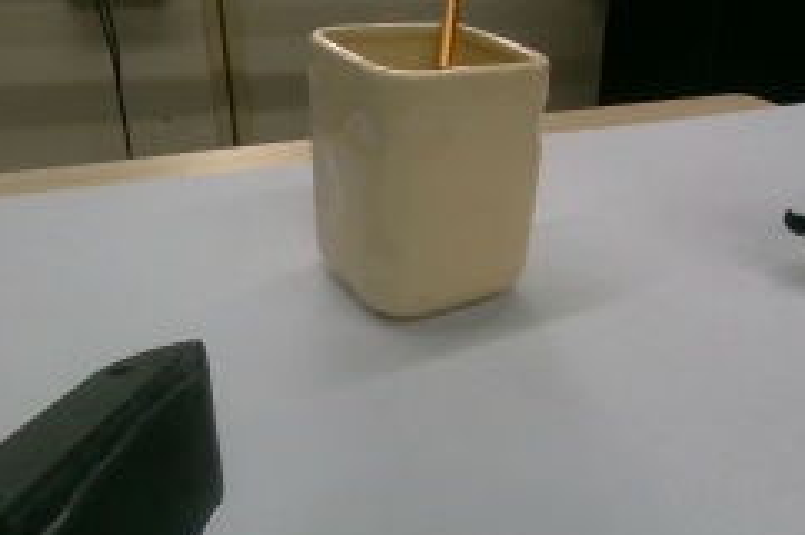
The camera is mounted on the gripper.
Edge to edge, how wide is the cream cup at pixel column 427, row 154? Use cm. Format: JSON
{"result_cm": 9.6}
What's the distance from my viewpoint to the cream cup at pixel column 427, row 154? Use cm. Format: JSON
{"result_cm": 27.5}
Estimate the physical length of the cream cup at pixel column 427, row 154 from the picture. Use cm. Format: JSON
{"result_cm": 13.6}
